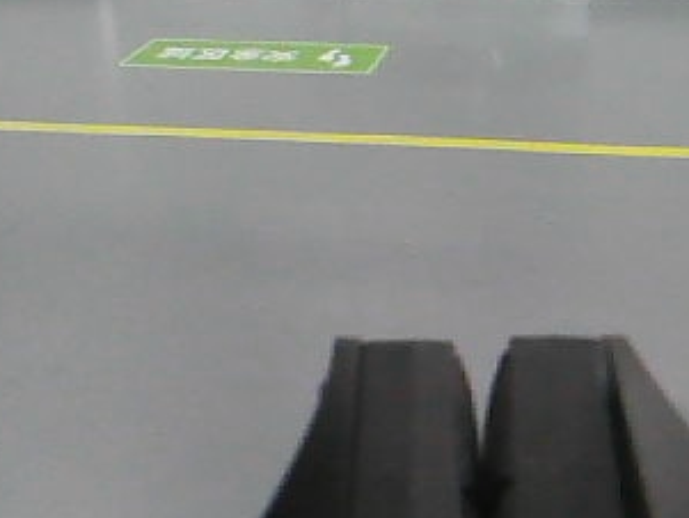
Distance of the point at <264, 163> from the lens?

around 2.53 metres

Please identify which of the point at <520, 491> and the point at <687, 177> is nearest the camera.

the point at <520, 491>

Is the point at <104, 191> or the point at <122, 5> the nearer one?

the point at <104, 191>

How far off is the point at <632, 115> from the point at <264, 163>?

around 0.88 metres

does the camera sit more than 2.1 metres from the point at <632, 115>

yes

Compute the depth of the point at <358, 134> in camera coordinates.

around 2.66 metres

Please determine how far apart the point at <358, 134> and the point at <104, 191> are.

around 0.58 metres

